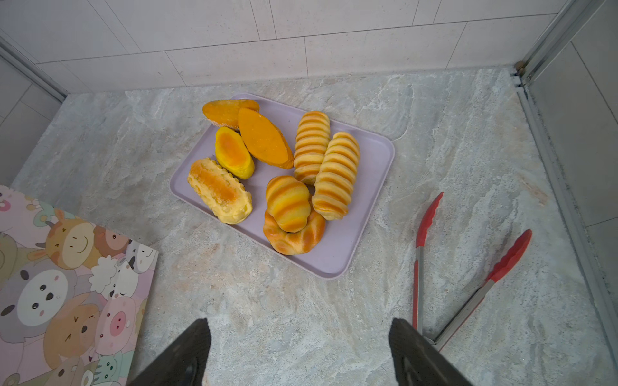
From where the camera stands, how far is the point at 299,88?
50.0 centimetres

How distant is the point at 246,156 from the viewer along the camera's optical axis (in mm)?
401

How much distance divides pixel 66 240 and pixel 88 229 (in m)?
0.028

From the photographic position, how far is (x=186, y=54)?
51.6 cm

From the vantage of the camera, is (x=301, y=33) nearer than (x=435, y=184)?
No

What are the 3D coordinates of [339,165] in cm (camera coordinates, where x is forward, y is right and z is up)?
(34.1, 6.5, 6.3)

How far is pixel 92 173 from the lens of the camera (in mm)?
495

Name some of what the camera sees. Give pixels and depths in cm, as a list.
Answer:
- fake bread (287,203): 31.8 cm

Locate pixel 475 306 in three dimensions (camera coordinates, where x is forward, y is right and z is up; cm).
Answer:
(28.3, 23.2, -12.0)

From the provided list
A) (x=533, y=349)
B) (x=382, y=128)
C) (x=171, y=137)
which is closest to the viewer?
(x=533, y=349)

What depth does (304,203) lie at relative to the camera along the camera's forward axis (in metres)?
0.330

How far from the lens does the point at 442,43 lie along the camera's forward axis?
44.0cm

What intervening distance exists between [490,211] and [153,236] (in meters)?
0.583

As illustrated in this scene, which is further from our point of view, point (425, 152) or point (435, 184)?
point (425, 152)

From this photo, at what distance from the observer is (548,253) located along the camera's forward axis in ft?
1.022

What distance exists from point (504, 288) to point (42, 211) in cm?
60.7

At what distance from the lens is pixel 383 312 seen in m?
0.312

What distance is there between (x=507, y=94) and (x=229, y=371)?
2.166 feet
